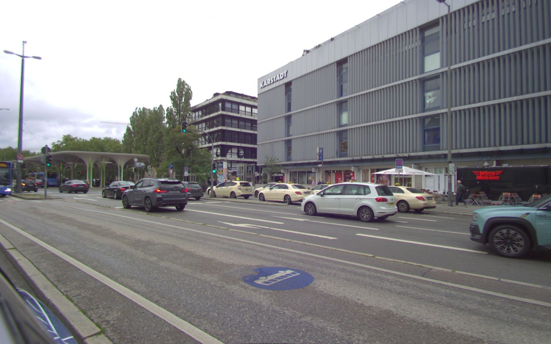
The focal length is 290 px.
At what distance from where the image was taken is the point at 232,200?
78.3 feet

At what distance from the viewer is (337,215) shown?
39.9ft

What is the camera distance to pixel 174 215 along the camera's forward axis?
13.0m

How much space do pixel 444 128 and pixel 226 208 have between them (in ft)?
78.2

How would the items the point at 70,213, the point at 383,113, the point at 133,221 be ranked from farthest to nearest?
the point at 383,113 > the point at 70,213 > the point at 133,221

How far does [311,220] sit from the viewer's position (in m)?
11.8

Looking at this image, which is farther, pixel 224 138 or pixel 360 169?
pixel 224 138

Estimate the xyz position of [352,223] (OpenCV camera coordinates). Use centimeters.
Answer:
(325, 202, 1140)

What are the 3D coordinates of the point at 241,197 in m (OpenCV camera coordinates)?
(-2.57, 2.15, 24.41)

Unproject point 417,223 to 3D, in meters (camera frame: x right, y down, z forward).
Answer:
(6.00, 2.08, 11.74)

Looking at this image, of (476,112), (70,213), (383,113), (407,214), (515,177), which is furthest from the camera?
(383,113)

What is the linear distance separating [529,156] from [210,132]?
200 feet

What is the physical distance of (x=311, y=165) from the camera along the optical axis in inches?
1719

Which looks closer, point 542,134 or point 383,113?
point 542,134

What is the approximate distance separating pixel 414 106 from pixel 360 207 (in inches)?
928

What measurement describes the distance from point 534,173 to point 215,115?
60.8 meters

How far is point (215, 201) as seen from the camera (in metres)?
22.9

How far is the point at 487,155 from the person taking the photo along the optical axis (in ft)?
84.3

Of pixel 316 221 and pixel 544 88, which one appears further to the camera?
pixel 544 88

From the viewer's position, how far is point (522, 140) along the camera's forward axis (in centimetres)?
2354

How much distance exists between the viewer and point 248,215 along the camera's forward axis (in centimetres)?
1335

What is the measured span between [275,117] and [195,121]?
115 ft

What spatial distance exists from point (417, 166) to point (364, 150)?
6.55 metres
